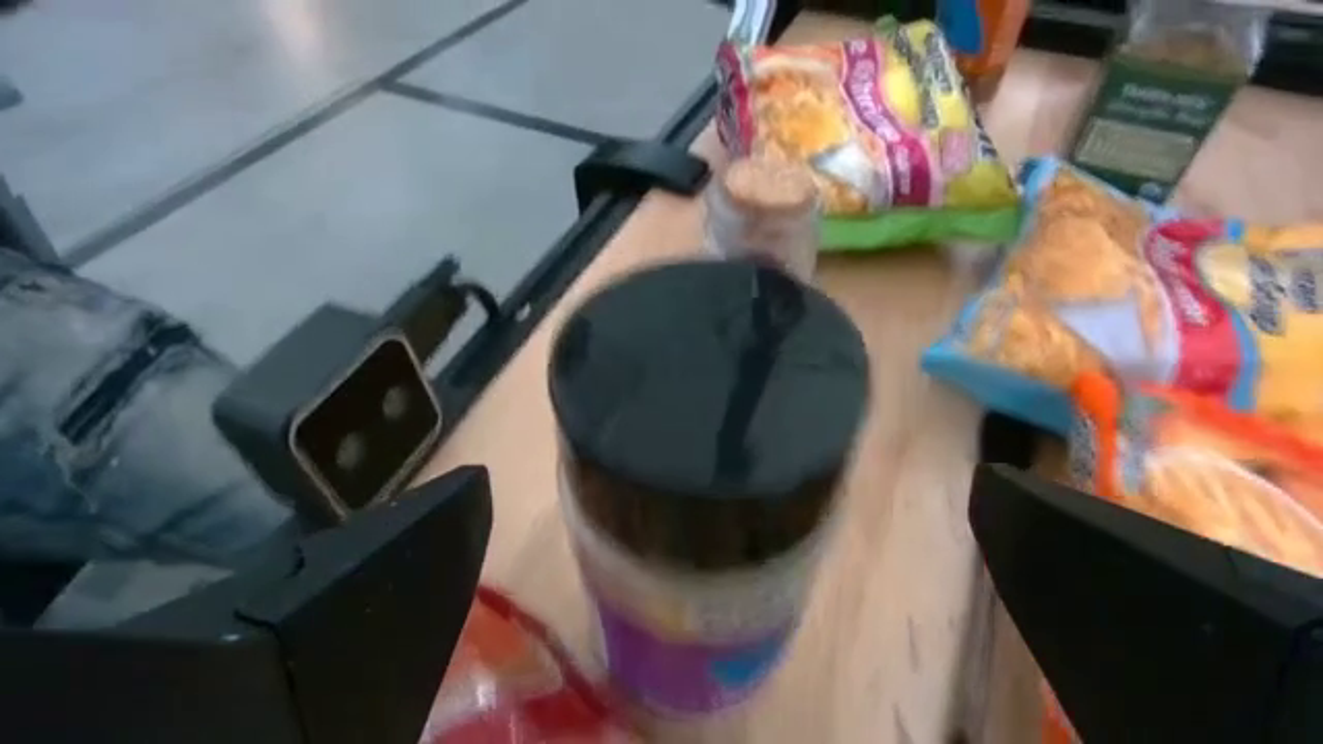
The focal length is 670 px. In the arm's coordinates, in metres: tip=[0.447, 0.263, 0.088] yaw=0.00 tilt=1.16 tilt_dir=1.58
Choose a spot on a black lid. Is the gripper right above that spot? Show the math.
Black lid: pixel (703, 476)
Going straight down, the gripper lands at: (729, 488)
Offset right in the image ≈ -0.005 m
Offset up in the image ≈ -0.017 m
Image right, in the arm's axes = (cos(yaw), sin(yaw)) = (cos(0.00), sin(0.00)) = (1.000, 0.000)
Image up, in the arm's axes = (-sin(yaw), cos(yaw)) = (0.000, 1.000)
Move = offset right × image right + offset up × image up = -0.005 × (1.000, 0.000) + (-0.017) × (0.000, 1.000) = (-0.005, -0.017) m
New position = tip + move = (0.447, 0.263) + (-0.005, -0.017) = (0.442, 0.246) m
Length of the move = √((-0.005)² + (-0.017)²) = 0.018 m
Lined up (within 0.02 m)? 0.018 < 0.02, so yes
